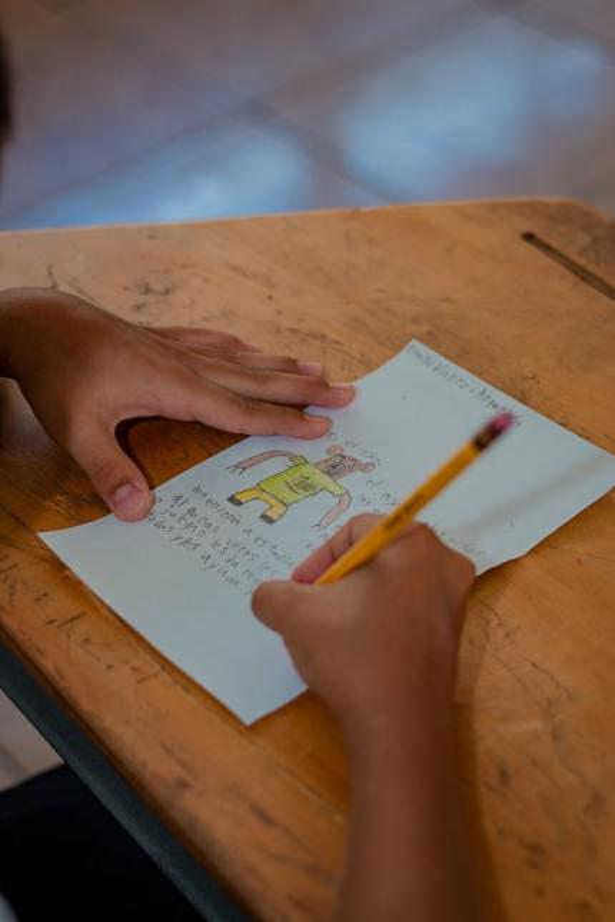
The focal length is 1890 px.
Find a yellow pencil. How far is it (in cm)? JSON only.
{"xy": [415, 502], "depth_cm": 76.3}
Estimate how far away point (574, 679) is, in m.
0.82
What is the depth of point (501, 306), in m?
1.01
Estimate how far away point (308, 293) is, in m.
1.01
